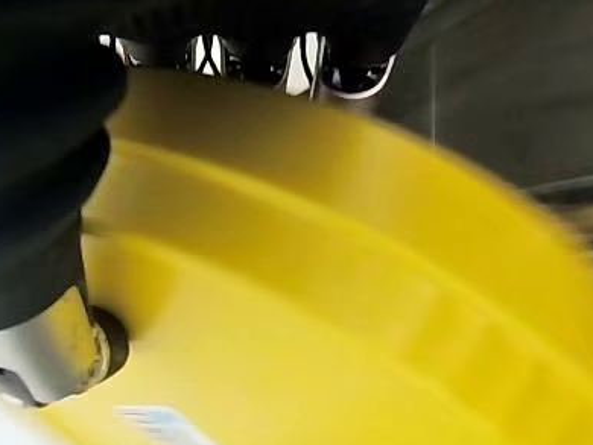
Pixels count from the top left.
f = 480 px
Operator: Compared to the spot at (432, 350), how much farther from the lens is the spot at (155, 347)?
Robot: 2.8 centimetres
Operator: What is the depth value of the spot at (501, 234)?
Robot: 10.4 centimetres
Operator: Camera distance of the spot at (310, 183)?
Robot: 9.3 centimetres
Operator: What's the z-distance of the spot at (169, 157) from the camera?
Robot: 9.0 centimetres
